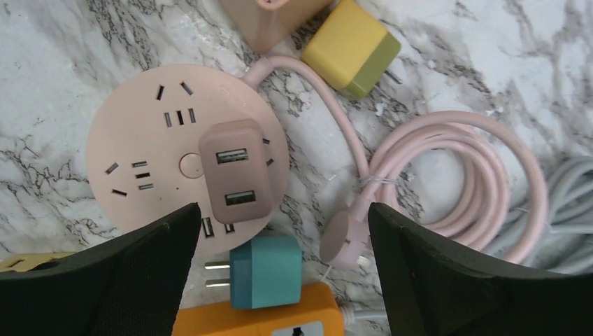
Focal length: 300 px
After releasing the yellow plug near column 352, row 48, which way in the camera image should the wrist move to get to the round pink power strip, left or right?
left
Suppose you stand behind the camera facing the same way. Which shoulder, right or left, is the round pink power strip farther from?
right
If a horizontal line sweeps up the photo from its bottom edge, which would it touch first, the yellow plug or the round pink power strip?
the round pink power strip
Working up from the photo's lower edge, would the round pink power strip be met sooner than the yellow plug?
yes
